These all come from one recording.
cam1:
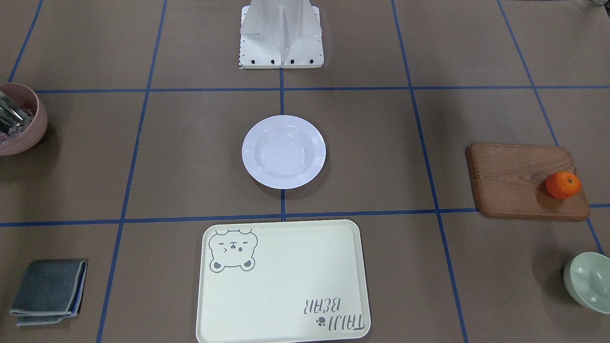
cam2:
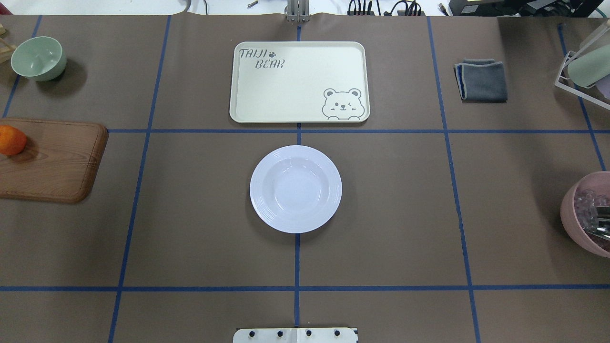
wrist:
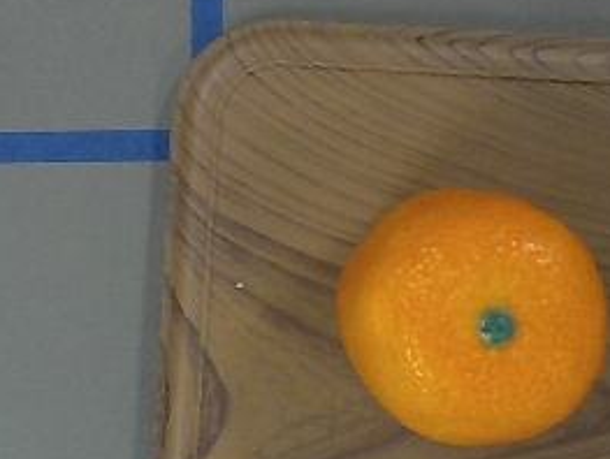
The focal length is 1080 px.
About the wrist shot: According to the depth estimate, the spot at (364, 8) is 338 mm from the camera.
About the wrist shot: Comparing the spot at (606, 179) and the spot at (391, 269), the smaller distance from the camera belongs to the spot at (391, 269).
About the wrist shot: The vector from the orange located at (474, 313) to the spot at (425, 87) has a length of 76 mm.
